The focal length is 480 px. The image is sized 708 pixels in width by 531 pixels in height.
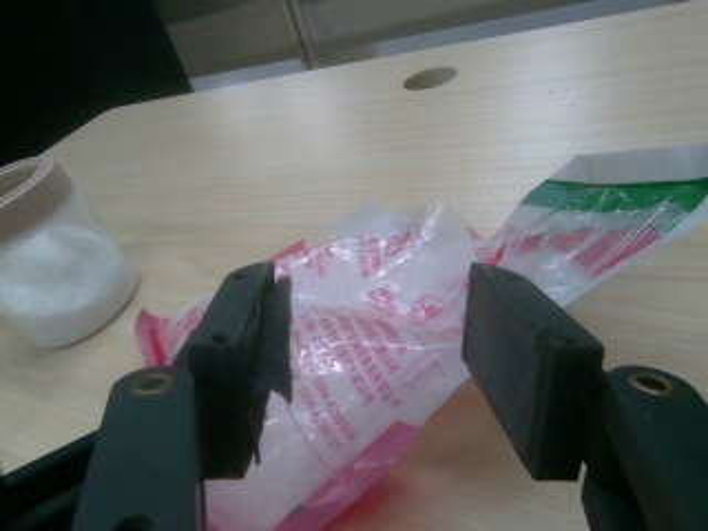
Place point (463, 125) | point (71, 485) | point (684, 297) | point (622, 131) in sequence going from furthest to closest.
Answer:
1. point (463, 125)
2. point (622, 131)
3. point (684, 297)
4. point (71, 485)

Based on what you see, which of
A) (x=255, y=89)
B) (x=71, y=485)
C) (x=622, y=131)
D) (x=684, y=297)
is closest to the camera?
(x=71, y=485)

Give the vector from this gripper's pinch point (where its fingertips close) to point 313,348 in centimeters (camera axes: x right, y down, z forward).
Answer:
(-1.5, 1.9, 3.6)

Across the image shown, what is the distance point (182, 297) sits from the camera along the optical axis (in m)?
0.29

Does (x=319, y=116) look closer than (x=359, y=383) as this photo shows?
No

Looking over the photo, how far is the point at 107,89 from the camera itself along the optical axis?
3.895 ft

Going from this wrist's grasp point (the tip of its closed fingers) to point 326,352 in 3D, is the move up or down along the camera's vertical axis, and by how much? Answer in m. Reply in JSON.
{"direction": "down", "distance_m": 0.020}

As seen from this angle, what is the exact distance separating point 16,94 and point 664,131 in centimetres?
116.6

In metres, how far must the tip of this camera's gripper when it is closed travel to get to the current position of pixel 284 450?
0.05

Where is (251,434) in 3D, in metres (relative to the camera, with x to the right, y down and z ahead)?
(-0.016, 0.027, 0.075)

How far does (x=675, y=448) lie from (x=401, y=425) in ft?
0.26

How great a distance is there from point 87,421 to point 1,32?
108.6 centimetres

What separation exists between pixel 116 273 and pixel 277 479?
20.9cm

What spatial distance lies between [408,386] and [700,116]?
27.8 centimetres

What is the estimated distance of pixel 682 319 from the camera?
0.19 meters

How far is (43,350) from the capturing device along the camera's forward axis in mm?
289

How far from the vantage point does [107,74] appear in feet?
3.89

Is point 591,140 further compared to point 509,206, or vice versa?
point 591,140

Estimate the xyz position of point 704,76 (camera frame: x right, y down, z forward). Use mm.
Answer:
(227, -123, 324)

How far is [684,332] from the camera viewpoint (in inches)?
7.36

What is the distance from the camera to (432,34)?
68.18 inches

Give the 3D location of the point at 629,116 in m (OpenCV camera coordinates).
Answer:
(0.173, -0.094, 0.312)

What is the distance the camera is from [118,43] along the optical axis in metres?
1.21

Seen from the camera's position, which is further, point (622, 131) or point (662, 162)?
point (622, 131)

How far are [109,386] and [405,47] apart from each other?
6.231ft

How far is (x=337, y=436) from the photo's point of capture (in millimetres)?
128

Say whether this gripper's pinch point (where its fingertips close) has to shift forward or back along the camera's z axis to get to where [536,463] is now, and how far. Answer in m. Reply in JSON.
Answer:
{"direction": "back", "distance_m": 0.036}
